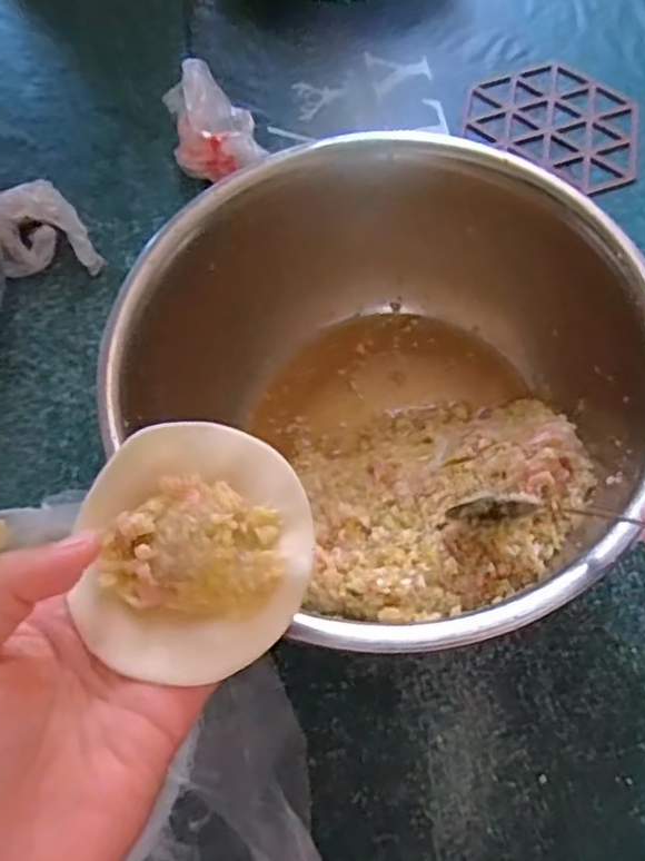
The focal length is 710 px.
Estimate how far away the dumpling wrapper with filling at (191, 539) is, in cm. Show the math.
Endpoints: (191, 422), (191, 687)
Physical size: about 8.6 cm
Apparent size = 687 - 422 = 265 px
Distance = focal length * physical size / apparent size = 710 * 8.6 / 265 = 23.0 cm
